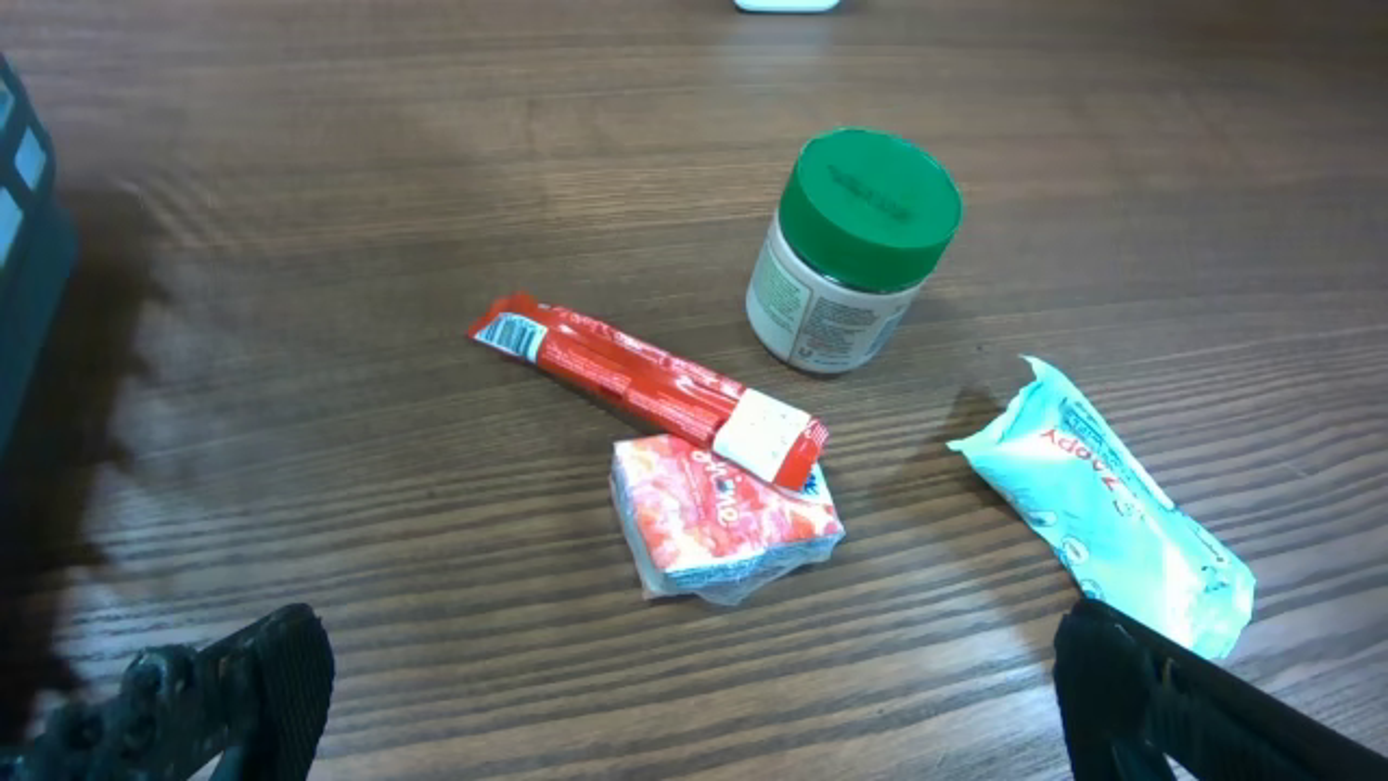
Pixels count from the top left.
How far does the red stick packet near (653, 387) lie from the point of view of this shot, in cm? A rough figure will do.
26cm or so.

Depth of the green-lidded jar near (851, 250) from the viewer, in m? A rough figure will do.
Its depth is about 0.25m.

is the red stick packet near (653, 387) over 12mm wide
Yes.

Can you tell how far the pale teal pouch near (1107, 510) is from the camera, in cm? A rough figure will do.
Its depth is about 27cm.

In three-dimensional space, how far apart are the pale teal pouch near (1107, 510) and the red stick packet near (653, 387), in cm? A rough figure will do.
I get 18cm.

